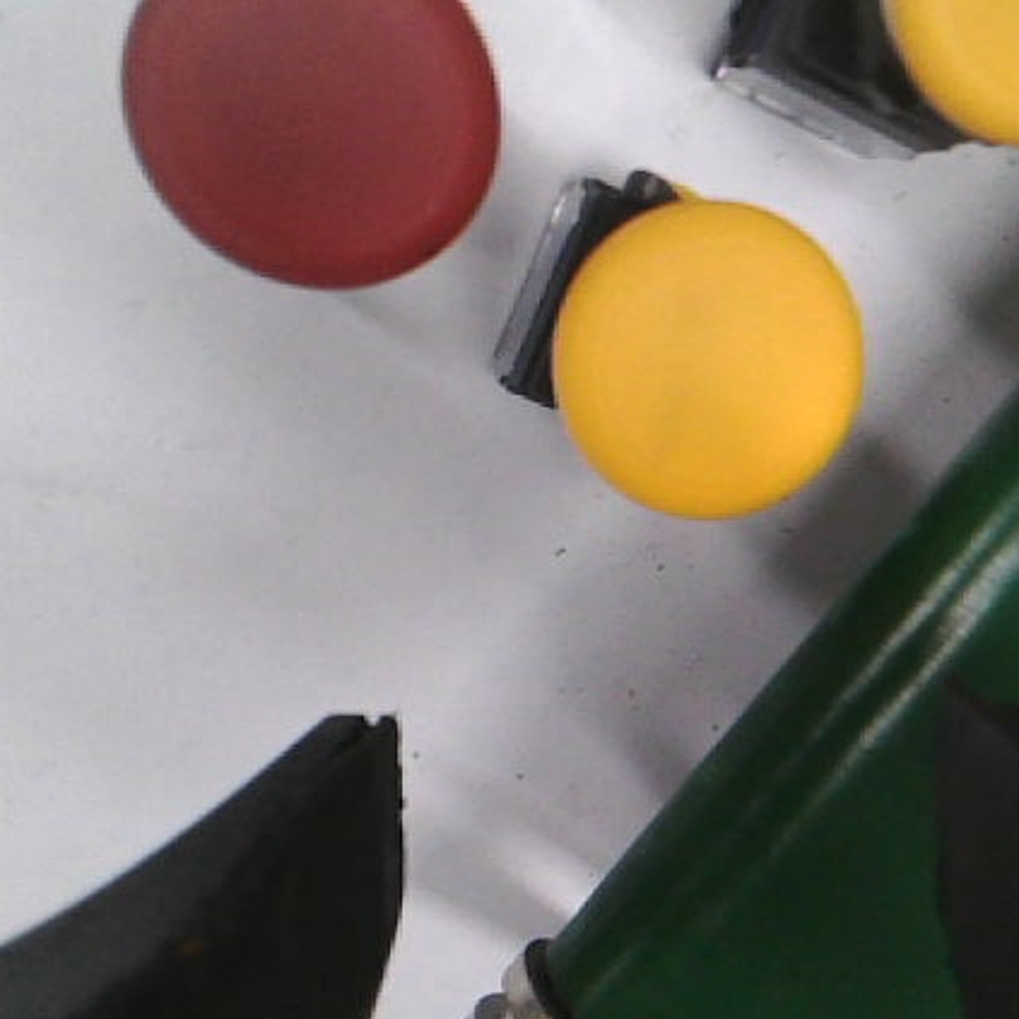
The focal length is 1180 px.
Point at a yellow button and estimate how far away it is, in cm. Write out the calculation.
Position in the image: (709, 333)
Endpoints: (708, 203), (708, 516)
Size in pixels = 516 − 203 = 313 px
Real size ≈ 3.7 cm
Depth = focal length × real size / size in pixels = 1180 × 3.7 / 313 = 13.9 cm
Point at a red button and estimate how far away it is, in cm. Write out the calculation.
Position in the image: (314, 128)
Endpoints: (133, 138), (497, 138)
Size in pixels = 497 − 133 = 364 px
Real size ≈ 3.7 cm
Depth = focal length × real size / size in pixels = 1180 × 3.7 / 364 = 12.0 cm
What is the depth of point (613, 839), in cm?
23.8
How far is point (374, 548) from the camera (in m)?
0.21
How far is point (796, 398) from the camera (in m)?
0.14
